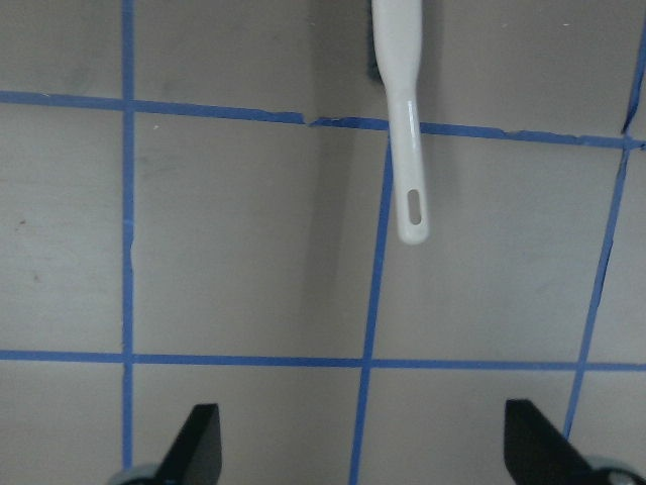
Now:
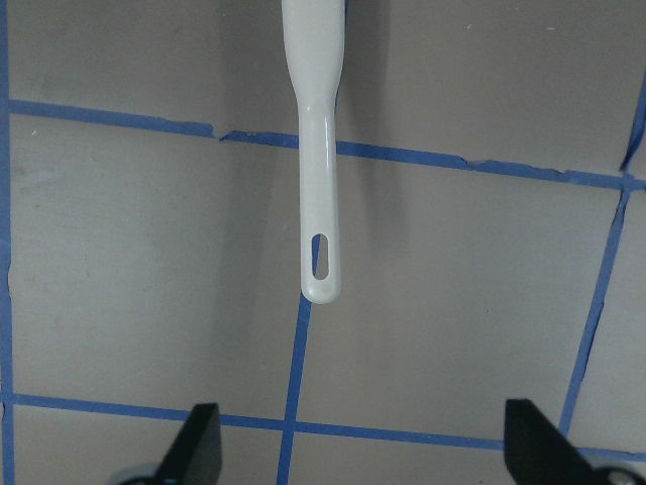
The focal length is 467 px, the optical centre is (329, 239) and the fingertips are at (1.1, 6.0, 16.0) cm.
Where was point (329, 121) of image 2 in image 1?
[413, 102]
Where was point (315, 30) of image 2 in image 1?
[399, 33]
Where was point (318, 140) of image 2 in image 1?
[405, 117]
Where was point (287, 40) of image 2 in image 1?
[377, 41]
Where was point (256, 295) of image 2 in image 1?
[339, 252]
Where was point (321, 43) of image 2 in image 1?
[404, 43]
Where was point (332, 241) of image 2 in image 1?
[423, 194]
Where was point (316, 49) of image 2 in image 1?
[400, 47]
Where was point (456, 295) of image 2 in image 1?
[499, 241]
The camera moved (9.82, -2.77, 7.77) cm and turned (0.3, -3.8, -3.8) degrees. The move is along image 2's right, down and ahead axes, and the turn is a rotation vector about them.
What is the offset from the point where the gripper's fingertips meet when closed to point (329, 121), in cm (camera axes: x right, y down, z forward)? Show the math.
Match in image 1: (413, 102)
Lens distortion: small
With the camera's turn undone = (413, 102) rotated by (-0.3, 3.8, 3.8) degrees = (454, 110)
Parallax in x = 454 - 329 = 125 px
Pixels from centre = 454 - 329 = 125 px
Depth = (focal length * move right - pixels from centre * move ahead) / parallax = (467 * 9.82 - 125 * 7.77) / 125 = (4585.94 - 971.25) / 125 = 3614.69 / 125 = 28.9 cm
Right of the camera = (x - centre x) * depth / focal length = (329 - 329) * 28.9 / 467 = 0.0 cm
Down from the camera = (y - centre y) * depth / focal length = (121 - 239) * 28.9 / 467 = -7.3 cm
Offset = (right, down, depth) - fingertips = (0.0, -7.3, 28.9) - (1.1, 6.0, 16.0) = (-1.1, -13.3, 12.9) cm
Would the fingertips close on that exact spot? no
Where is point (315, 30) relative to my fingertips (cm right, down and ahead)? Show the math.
Match in image 1: (399, 33)
Lens distortion: small
With the camera's turn undone = (399, 33) rotated by (-0.3, 3.8, 3.8) degrees = (444, 39)
Parallax in x = 444 - 315 = 129 px
Pixels from centre = 444 - 329 = 115 px
Depth = (focal length * move right - pixels from centre * move ahead) / parallax = (467 * 9.82 - 115 * 7.77) / 129 = (4585.94 - 893.55) / 129 = 3692.39 / 129 = 28.6 cm
Right of the camera = (x - centre x) * depth / focal length = (315 - 329) * 28.6 / 467 = -0.9 cm
Down from the camera = (y - centre y) * depth / focal length = (30 - 239) * 28.6 / 467 = -12.8 cm
Offset = (right, down, depth) - fingertips = (-0.9, -12.8, 28.6) - (1.1, 6.0, 16.0) = (-2.0, -18.8, 12.6) cm
Would the fingertips close on that exact spot? no
